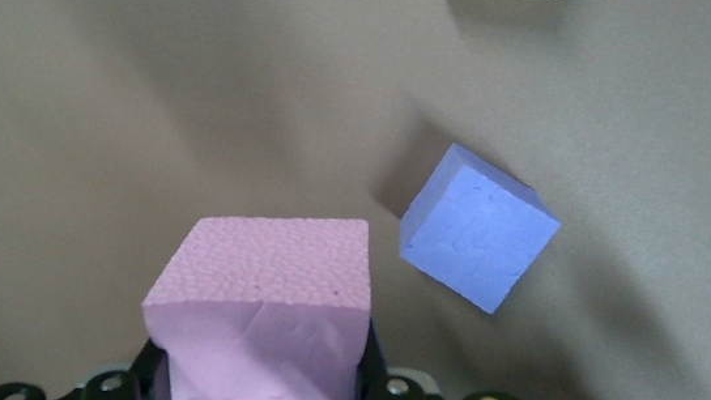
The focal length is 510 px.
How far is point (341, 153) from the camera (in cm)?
32.9
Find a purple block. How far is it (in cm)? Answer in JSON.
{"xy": [476, 225], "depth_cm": 26.2}
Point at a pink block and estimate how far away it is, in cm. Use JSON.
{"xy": [259, 305], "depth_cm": 12.6}
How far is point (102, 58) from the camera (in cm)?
34.9
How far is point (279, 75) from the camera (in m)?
0.33
